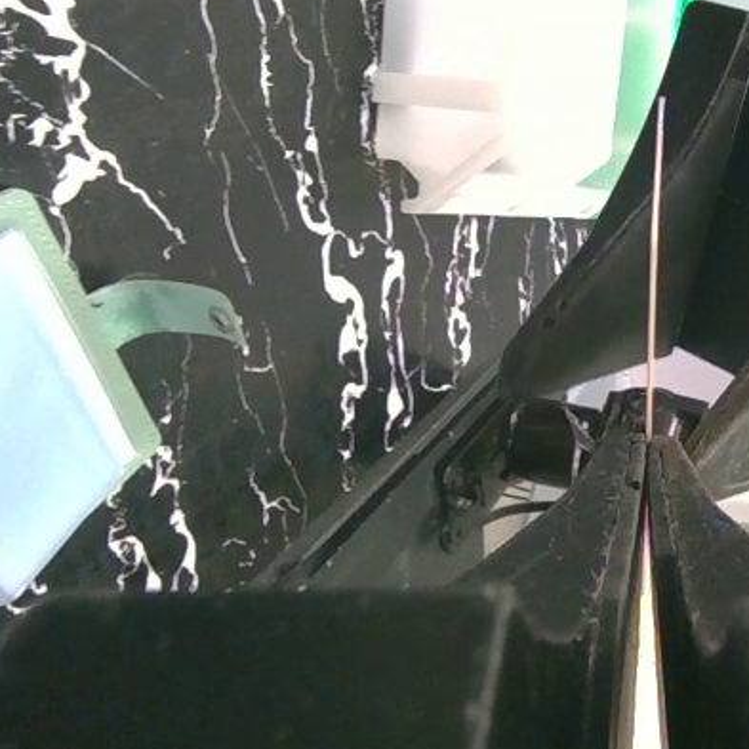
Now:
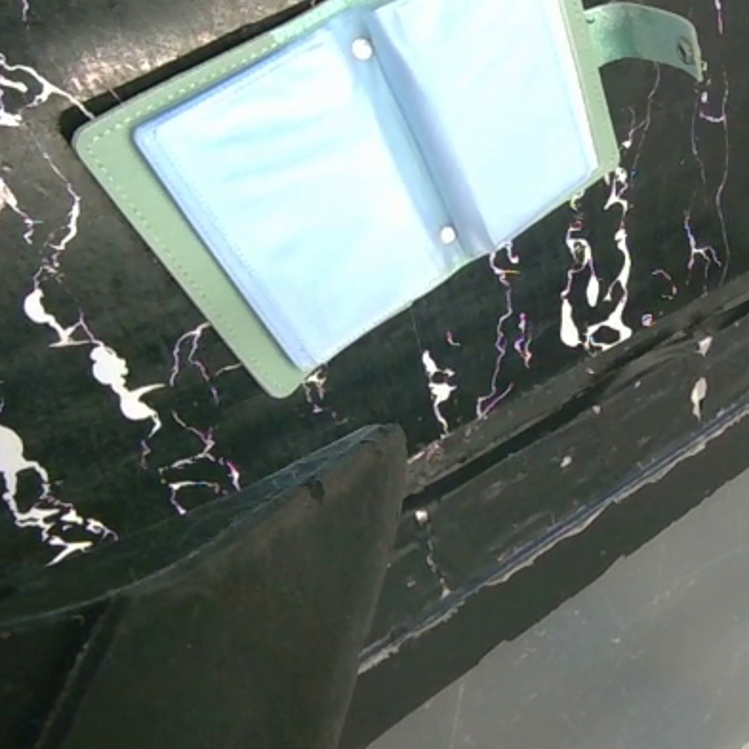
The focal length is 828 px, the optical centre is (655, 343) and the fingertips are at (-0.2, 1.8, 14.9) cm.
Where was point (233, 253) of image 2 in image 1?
out of view
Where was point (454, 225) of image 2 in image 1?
out of view
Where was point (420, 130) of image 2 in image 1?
out of view
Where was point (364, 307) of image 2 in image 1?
out of view
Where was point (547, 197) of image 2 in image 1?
[76, 511]
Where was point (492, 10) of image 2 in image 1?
out of view
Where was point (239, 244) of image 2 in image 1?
out of view
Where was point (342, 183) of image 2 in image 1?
out of view
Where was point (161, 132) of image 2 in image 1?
out of view
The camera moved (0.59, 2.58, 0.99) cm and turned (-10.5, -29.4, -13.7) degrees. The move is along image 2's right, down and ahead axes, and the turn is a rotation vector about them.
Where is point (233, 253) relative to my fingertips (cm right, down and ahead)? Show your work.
Same point in image 1: out of view, so can't triangulate
Depth ≈ 24.1 cm
Right of the camera = (x - centre x) × depth / focal length = (233 - 655) × 24.1 / 828 = -12.3 cm
Down from the camera = (y - centre y) × depth / focal length = (253 - 343) × 24.1 / 828 = -2.6 cm
Offset = (right, down, depth) - fingertips = (-12.3, -2.6, 24.1) - (-0.2, 1.8, 14.9) = (-12.1, -4.4, 9.2) cm
Is that point where the fingertips would close? no
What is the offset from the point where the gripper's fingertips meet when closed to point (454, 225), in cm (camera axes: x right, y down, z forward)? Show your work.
Same point in image 1: out of view, so can't triangulate
Depth ≈ 29.1 cm
Right of the camera = (x - centre x) × depth / focal length = (454 - 655) × 29.1 / 828 = -7.1 cm
Down from the camera = (y - centre y) × depth / focal length = (225 - 343) × 29.1 / 828 = -4.1 cm
Offset = (right, down, depth) - fingertips = (-7.1, -4.1, 29.1) - (-0.2, 1.8, 14.9) = (-6.9, -5.9, 14.2) cm
Is that point where the fingertips would close? no
